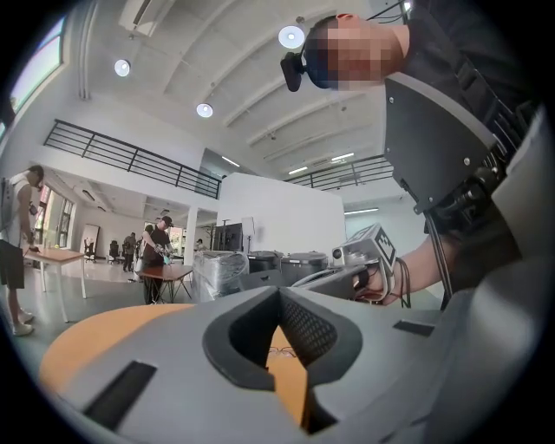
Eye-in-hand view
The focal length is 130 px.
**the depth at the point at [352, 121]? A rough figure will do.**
About 436 centimeters

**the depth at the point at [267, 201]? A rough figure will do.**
About 347 centimeters

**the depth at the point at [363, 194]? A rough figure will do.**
About 348 centimeters

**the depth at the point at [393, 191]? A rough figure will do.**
About 300 centimeters

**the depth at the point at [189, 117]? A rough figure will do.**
About 388 centimeters

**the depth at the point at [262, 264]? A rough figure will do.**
About 205 centimeters

